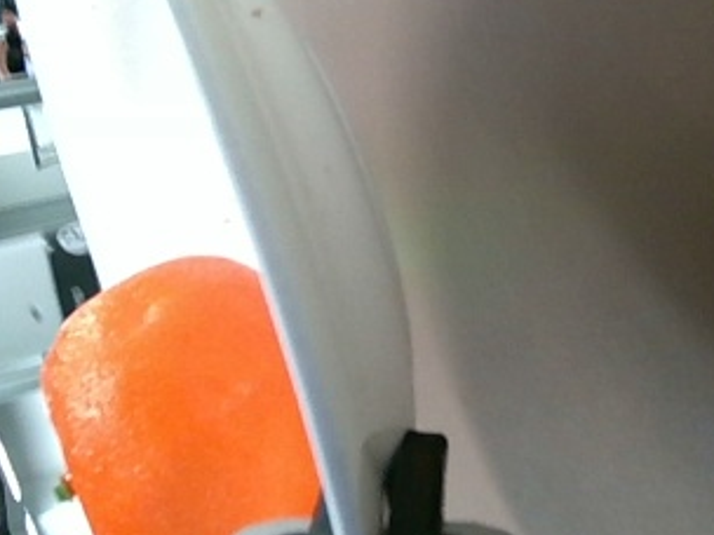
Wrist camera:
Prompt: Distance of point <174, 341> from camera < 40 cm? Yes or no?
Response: Yes

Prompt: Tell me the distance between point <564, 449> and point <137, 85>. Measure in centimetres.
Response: 15.5 cm

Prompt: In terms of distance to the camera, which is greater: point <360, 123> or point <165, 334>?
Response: Point <360, 123>

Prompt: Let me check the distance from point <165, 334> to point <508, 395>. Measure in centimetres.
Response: 13.4 cm

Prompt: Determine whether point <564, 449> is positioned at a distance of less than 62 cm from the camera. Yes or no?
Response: Yes

